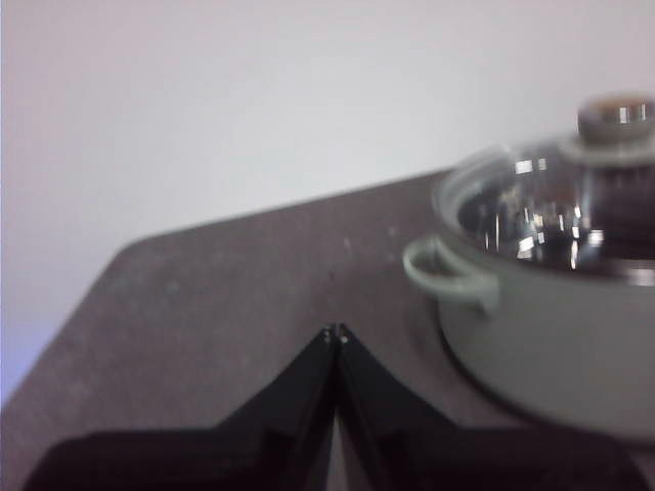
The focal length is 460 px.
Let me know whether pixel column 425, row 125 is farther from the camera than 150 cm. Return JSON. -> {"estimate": false}
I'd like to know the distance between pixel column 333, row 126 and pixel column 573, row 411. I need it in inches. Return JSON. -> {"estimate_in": 23.4}
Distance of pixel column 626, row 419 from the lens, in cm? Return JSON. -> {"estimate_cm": 25.9}
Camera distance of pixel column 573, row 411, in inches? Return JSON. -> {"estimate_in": 10.8}
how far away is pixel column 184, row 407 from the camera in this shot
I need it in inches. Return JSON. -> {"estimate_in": 16.0}
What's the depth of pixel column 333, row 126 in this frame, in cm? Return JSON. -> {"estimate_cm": 77.1}
